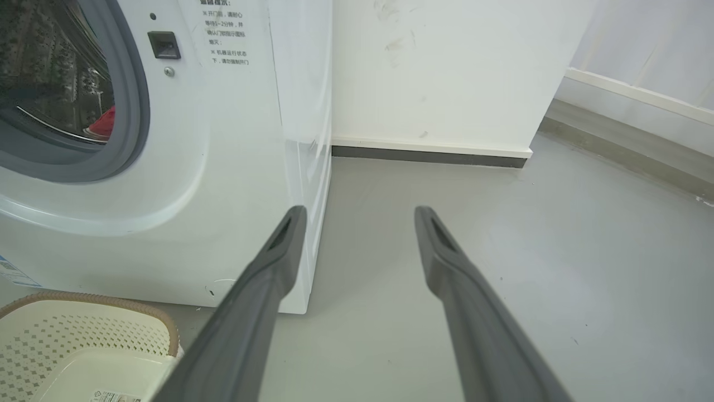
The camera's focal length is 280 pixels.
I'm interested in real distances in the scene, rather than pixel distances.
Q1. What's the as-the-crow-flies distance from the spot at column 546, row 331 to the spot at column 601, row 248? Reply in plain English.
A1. The segment joining the spot at column 546, row 331 and the spot at column 601, row 248 has a length of 358 millimetres.

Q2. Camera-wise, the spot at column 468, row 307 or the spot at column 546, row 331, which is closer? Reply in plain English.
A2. Of the spot at column 468, row 307 and the spot at column 546, row 331, the one in front from the camera's view is the spot at column 468, row 307.

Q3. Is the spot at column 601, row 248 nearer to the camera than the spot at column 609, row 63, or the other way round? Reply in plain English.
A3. In the comparison between the spot at column 609, row 63 and the spot at column 601, row 248, the closer to the camera is the spot at column 601, row 248.

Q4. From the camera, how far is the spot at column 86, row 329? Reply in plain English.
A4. The distance between the lens and the spot at column 86, row 329 is 437 millimetres.

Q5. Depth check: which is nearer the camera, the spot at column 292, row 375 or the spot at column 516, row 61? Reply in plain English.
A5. Looking at the spot at column 292, row 375 and the spot at column 516, row 61, the camera sits closer to the spot at column 292, row 375.

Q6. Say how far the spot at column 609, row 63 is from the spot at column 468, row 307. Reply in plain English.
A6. The distance from the spot at column 609, row 63 to the spot at column 468, row 307 is 1649 millimetres.

